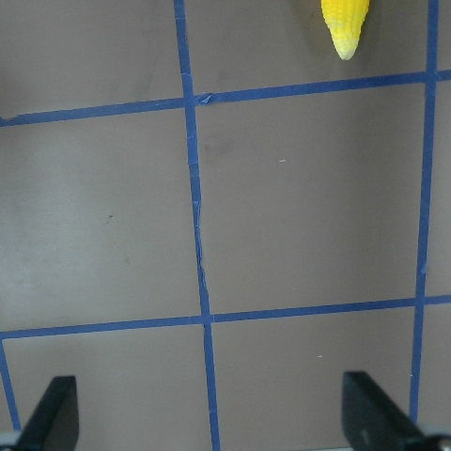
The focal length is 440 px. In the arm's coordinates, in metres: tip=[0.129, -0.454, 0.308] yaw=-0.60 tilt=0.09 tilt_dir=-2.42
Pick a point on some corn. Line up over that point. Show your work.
Corn: at (347, 32)
Where the gripper would land: (194, 223)
Offset right in the image ≈ 0.139 m
Offset up in the image ≈ 0.181 m
Image right, in the arm's axes = (cos(yaw), sin(yaw)) = (cos(-0.60), sin(-0.60)) = (0.825, -0.565)
Image up, in the arm's axes = (-sin(yaw), cos(yaw)) = (0.565, 0.825)
Move = offset right * image right + offset up * image up = 0.139 * (0.825, -0.565) + 0.181 * (0.565, 0.825) = (0.217, 0.071) m
Target = tip + move = (0.129, -0.454) + (0.217, 0.071) = (0.346, -0.383) m
Length of the move = sqrt(0.217^2 + 0.071^2) = 0.228 m
Lined up before the move (within 0.02 m)? 0.228 >= 0.02, so no
